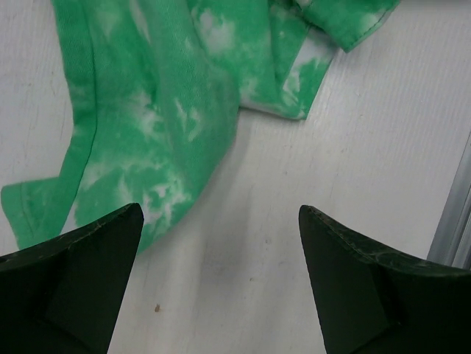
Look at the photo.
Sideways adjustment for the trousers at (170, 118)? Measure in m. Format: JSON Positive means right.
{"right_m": -0.031}
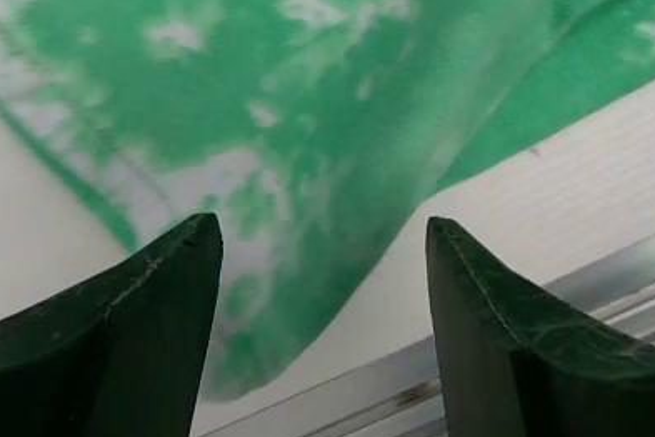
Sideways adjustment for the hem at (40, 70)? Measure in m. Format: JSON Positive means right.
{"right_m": -0.072}
